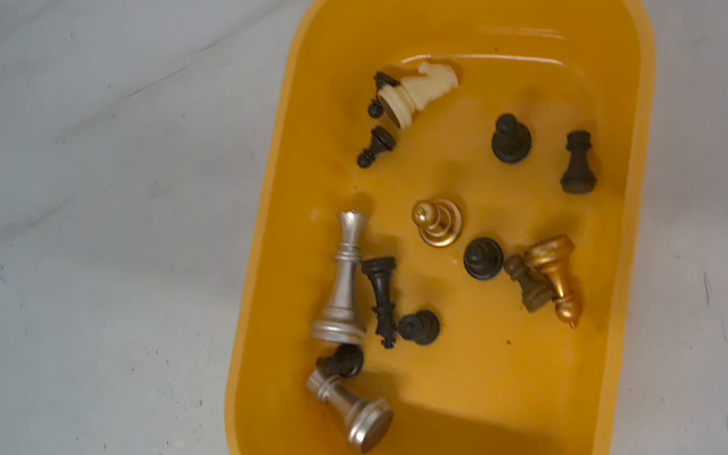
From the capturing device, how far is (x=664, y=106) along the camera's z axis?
0.22 m

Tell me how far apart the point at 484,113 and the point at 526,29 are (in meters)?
0.04

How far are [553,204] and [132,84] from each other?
0.994 ft

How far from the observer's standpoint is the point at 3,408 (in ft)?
1.24

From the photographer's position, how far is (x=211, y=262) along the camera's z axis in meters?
0.32

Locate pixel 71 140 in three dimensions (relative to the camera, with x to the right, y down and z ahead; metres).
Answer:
(-0.207, -0.058, 0.389)

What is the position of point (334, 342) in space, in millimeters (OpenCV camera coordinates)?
(-13, 55, 246)

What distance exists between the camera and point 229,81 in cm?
33.6

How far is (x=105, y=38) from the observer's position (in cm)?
39.0

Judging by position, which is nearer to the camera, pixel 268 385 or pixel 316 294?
pixel 268 385

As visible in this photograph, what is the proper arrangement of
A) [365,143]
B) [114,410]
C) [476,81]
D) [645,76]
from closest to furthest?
[645,76]
[476,81]
[365,143]
[114,410]

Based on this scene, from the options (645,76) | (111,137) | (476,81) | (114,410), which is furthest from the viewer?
(111,137)

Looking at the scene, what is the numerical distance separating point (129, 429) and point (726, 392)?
1.129 ft

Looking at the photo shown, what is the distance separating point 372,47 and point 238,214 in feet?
0.42

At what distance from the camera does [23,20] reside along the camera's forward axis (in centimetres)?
43.1

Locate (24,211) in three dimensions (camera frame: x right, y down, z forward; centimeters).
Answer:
(-24.4, -1.0, 39.9)

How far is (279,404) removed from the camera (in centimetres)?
24.4

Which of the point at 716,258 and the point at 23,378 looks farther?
the point at 23,378

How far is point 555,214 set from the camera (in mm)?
232

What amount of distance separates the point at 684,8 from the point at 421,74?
0.14 meters

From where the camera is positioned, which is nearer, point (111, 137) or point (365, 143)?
point (365, 143)

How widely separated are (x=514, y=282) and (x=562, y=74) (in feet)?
0.34

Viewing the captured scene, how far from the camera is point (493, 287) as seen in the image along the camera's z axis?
0.24 meters
